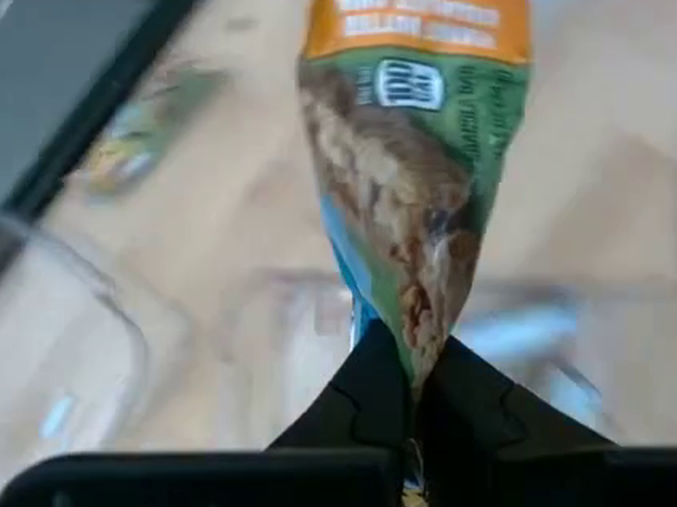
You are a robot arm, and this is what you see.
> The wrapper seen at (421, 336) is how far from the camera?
8.3 cm
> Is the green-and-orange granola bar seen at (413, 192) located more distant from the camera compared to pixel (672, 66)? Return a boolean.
false
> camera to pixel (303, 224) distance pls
37.3 cm
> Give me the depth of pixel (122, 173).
36.8 cm
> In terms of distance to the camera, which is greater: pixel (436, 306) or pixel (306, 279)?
pixel (306, 279)
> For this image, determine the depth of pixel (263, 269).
37.4 cm
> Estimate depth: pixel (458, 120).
8.4 cm
